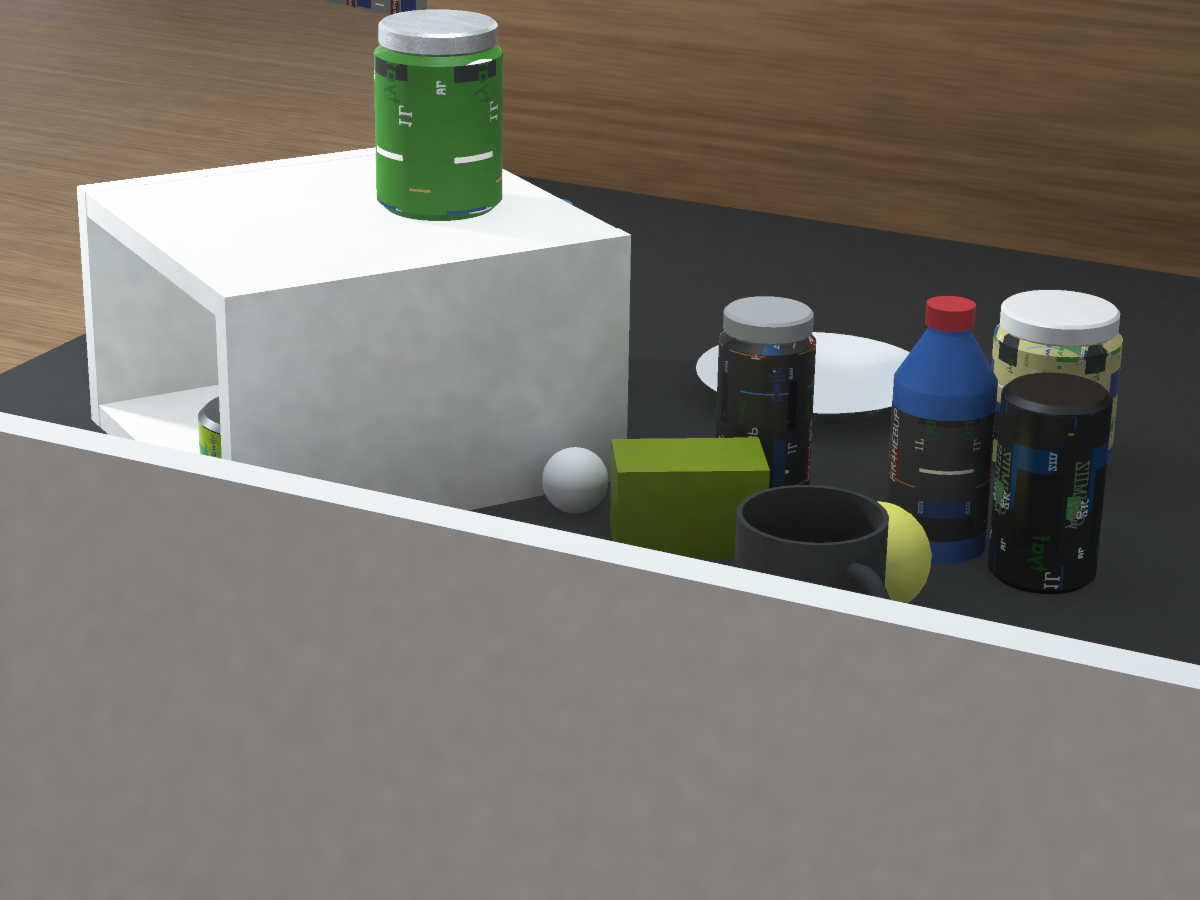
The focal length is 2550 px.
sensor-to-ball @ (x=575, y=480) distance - 1.63 metres
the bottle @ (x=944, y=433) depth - 1.56 metres
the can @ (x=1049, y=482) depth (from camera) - 1.52 metres
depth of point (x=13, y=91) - 5.36 metres
